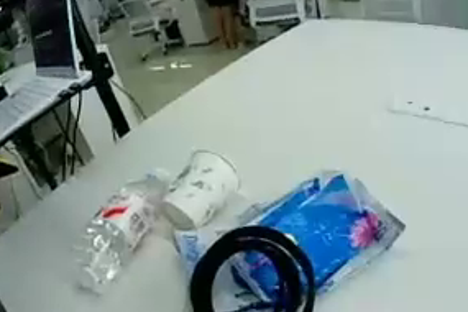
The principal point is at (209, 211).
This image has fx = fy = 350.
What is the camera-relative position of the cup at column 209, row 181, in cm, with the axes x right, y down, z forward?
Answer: (-1.5, -1.7, 38.2)
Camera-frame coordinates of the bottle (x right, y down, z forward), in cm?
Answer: (-11.3, 3.0, 37.3)
